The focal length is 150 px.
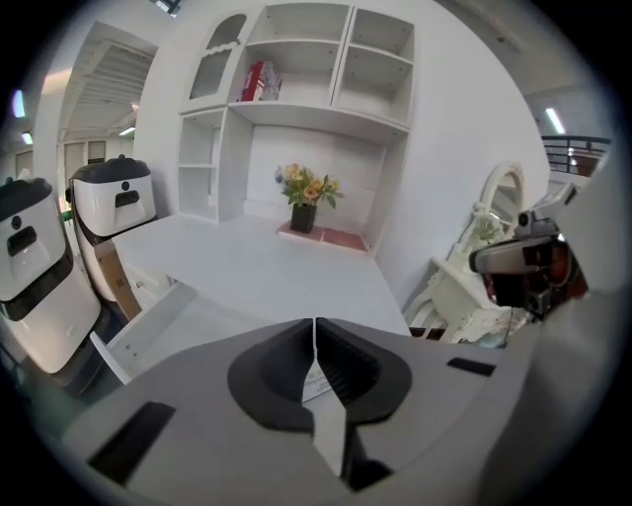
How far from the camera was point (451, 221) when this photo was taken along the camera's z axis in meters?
0.718

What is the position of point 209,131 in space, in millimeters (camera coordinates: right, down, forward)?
(-597, -674, 604)

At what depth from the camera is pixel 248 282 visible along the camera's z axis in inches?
13.44

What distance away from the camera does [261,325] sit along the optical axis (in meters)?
0.362

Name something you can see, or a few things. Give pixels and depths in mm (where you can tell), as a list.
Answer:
- red book (254, 81)
- pink mat (325, 239): 650 mm

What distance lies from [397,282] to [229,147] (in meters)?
1.209

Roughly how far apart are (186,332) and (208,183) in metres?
0.859

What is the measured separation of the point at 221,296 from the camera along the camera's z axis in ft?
0.927

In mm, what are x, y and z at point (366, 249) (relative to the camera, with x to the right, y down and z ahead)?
(230, -4, 643)

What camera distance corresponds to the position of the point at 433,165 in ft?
2.001

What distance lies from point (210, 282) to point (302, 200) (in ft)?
1.323

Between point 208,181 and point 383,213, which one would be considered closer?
point 383,213

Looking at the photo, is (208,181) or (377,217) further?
(208,181)

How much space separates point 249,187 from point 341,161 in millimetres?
523

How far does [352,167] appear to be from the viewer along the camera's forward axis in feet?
2.238

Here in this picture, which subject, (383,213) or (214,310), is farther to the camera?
(383,213)

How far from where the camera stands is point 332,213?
78.6cm

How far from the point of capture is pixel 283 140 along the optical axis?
66.1 cm
